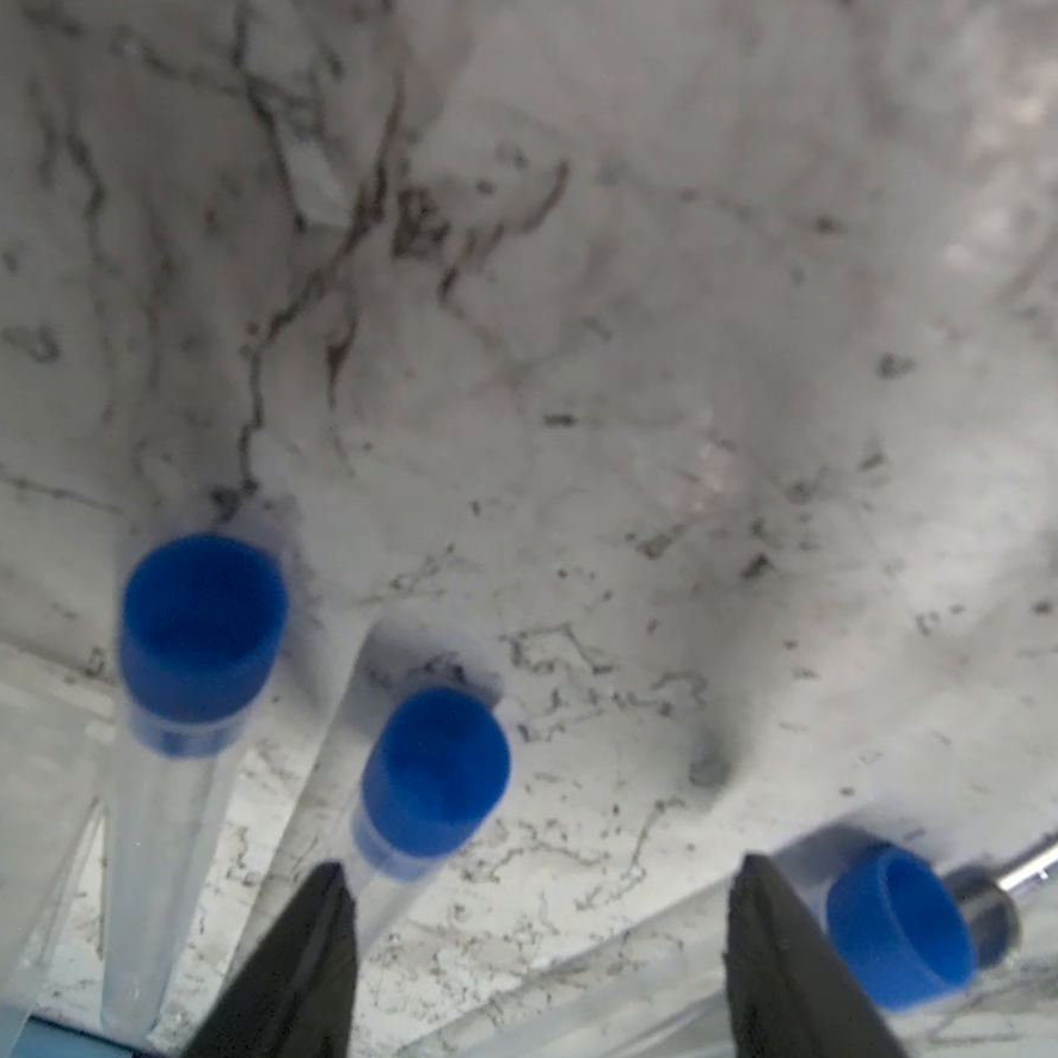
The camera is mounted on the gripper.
Is the list [the lid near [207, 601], the blue cap near [891, 915]] already sorted by image x from smallest to largest, with x growing rightward?
(a) yes
(b) no
a
Sorting the lid and the blue cap near [891, 915] by pixel x in ascending order, which comes first, the lid or the blue cap near [891, 915]?
(a) the lid
(b) the blue cap
a
If each object's y is its pixel distance from the top edge of the image, which is nearer zero, the blue cap near [891, 915] or the lid?
(a) the blue cap
(b) the lid
b
Would the lid have a bigger row number than the blue cap near [891, 915] in an image array where row 0 is the top?
(a) no
(b) yes
a
